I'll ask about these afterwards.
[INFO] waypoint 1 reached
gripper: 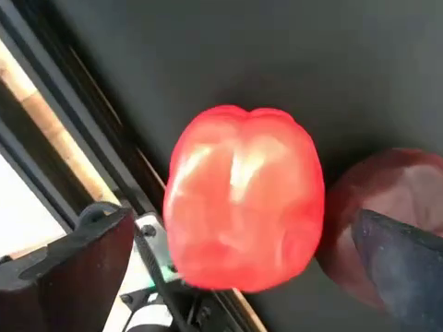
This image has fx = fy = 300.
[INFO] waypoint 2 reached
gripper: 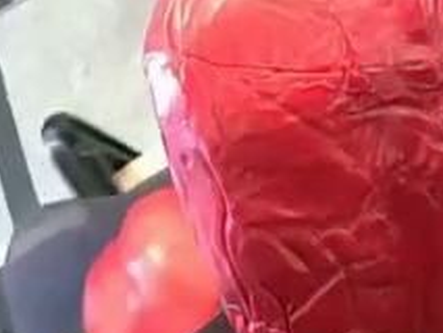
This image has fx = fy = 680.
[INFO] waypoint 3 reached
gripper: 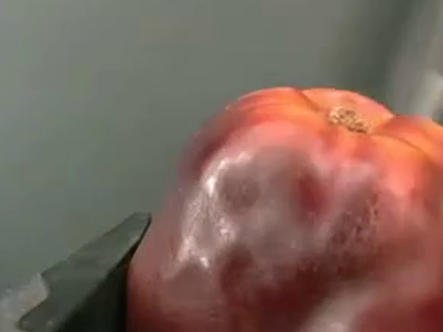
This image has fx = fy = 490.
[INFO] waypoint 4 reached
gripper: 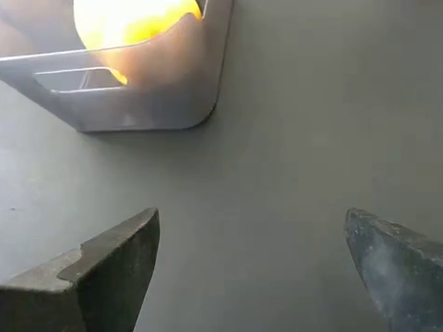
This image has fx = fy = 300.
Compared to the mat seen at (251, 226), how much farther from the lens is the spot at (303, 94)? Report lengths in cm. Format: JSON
{"result_cm": 3.3}
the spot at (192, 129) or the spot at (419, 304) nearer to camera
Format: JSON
{"result": "spot at (419, 304)"}
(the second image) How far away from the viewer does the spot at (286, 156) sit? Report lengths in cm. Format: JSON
{"result_cm": 7.0}
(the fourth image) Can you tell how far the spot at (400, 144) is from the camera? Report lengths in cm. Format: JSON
{"result_cm": 17.7}
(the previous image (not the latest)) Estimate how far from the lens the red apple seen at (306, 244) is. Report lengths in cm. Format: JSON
{"result_cm": 7.0}
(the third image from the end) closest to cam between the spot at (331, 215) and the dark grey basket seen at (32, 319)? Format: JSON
{"result": "spot at (331, 215)"}
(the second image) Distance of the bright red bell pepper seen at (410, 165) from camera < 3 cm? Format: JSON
{"result": false}
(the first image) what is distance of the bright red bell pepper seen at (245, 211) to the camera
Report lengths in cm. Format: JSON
{"result_cm": 11.8}
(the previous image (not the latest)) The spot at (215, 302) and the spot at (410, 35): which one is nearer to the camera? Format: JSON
{"result": "spot at (215, 302)"}
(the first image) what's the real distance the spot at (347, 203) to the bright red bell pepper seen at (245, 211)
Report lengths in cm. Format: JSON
{"result_cm": 5.3}
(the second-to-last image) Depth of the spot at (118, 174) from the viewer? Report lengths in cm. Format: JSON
{"result_cm": 23.0}
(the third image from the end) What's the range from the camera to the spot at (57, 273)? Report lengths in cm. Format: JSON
{"result_cm": 25.7}
